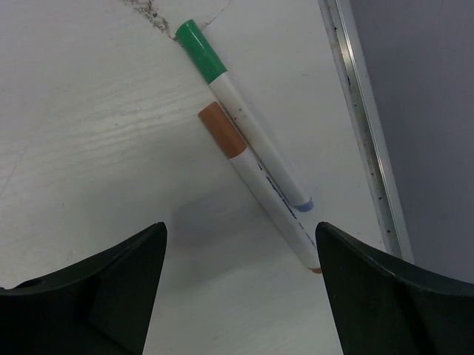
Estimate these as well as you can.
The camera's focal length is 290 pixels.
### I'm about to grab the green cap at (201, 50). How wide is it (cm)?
1.2

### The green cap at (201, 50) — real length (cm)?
3.1

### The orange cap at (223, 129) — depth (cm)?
15.9

